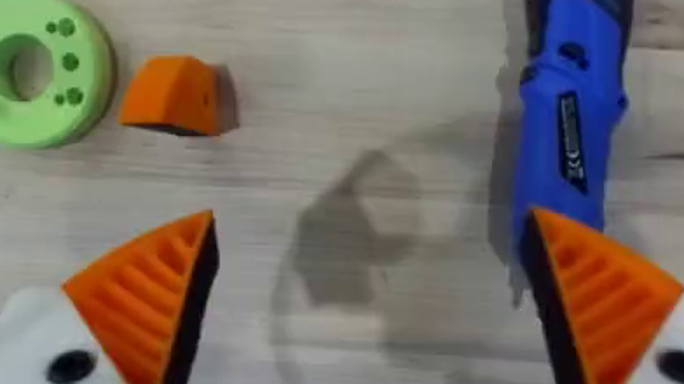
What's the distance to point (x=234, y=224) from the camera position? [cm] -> It's about 37.5 centimeters away.
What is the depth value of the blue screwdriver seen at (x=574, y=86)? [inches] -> It's roughly 12.4 inches from the lens.
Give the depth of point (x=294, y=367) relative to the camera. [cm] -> Around 37.4 centimeters.
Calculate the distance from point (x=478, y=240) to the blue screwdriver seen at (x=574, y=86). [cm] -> approx 10.1 centimeters
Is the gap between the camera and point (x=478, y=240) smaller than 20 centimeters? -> Nope.
